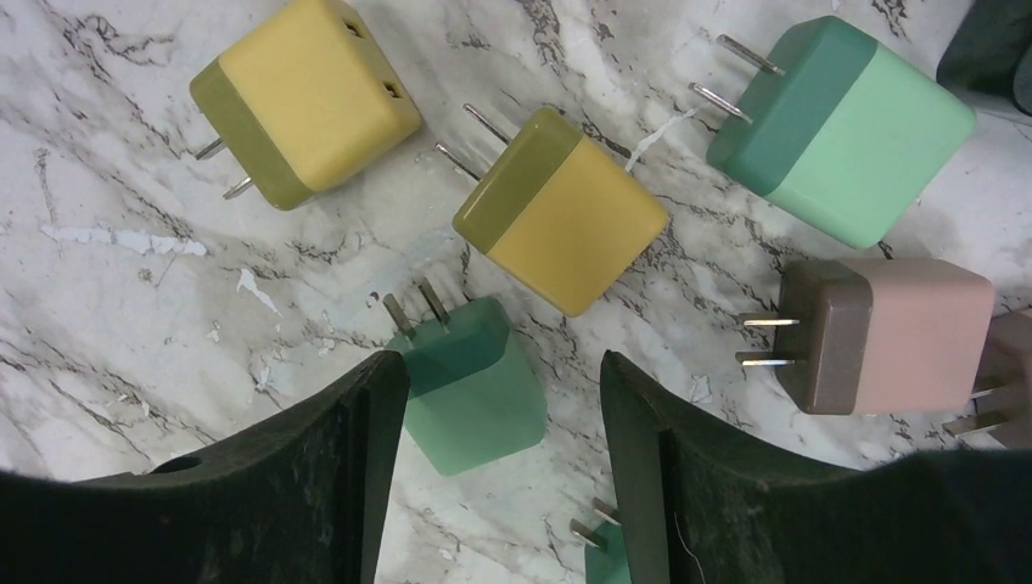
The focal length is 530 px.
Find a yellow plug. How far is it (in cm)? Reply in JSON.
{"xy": [561, 207], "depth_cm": 13.6}
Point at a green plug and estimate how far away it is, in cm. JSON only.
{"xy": [472, 392], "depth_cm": 15.8}
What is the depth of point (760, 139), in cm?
12.7
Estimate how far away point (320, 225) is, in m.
0.174
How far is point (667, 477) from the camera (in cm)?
7.9
